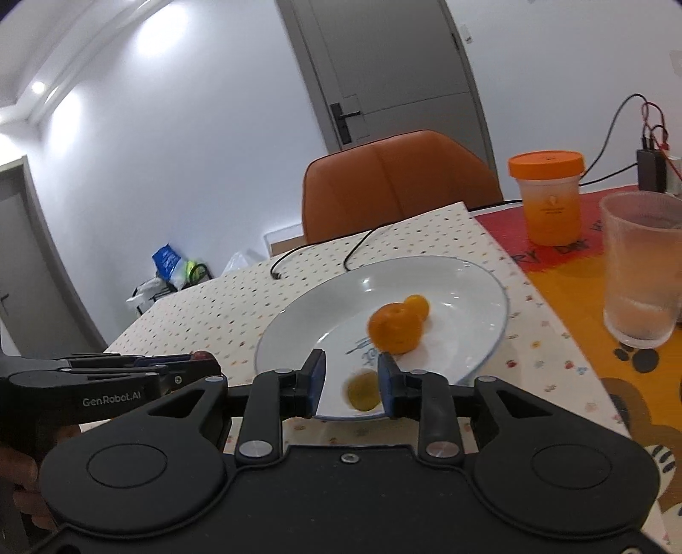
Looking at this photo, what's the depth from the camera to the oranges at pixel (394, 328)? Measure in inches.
Around 9.4 inches.
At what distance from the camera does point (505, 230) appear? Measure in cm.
Around 41.3 centimeters.
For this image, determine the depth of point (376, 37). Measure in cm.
Around 132.3 centimeters.
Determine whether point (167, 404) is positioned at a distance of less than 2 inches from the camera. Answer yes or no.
No.
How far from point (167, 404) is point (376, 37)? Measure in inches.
Around 72.5 inches.
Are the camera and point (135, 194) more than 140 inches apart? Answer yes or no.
No.
